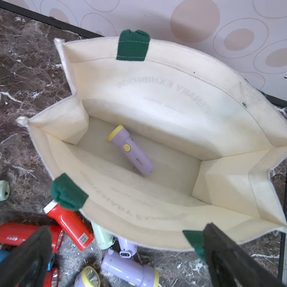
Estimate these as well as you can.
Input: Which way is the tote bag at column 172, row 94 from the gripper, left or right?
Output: right
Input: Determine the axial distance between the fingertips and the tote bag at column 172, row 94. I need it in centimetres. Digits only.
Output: 21.6
